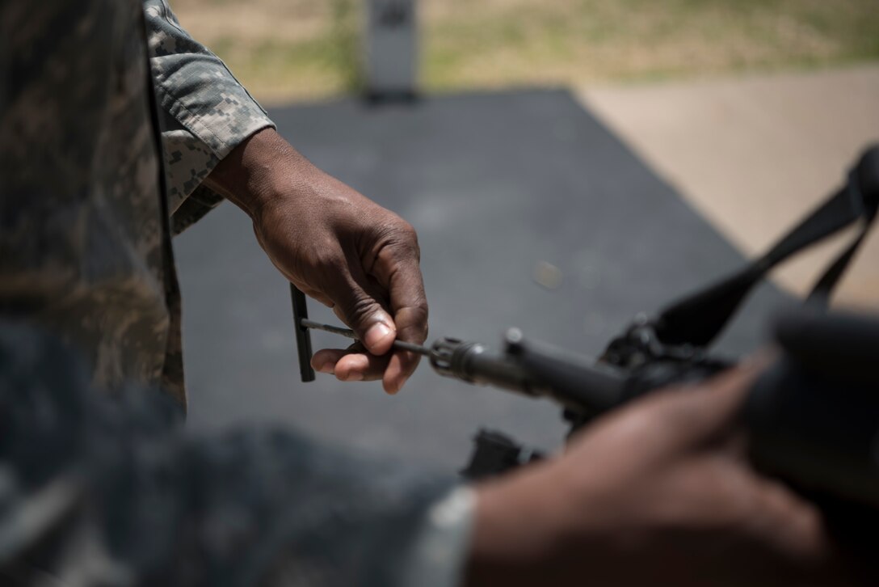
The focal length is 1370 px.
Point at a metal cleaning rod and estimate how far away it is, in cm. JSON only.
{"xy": [353, 335], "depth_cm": 87.7}
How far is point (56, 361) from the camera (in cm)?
56.9
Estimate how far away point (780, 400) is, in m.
0.529
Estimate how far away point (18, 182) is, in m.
0.625
